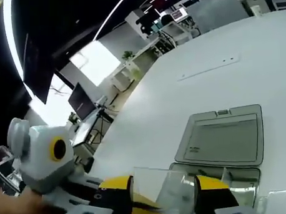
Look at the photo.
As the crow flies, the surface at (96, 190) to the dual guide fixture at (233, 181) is 208 mm.
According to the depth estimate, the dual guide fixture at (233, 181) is 153 mm from the camera.
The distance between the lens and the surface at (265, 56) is 258 mm.
